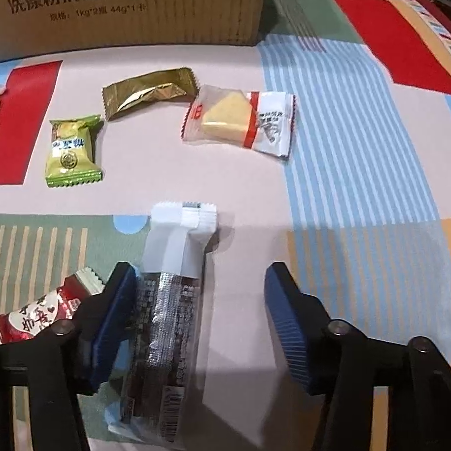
If this photo were flipped vertically, which side would the copper-coloured snack wrapper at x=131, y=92 be on, left or right?
left
Suppose someone at the camera is told the copper-coloured snack wrapper is leftward of the white packet at x=257, y=121. Were they told the truth?
yes
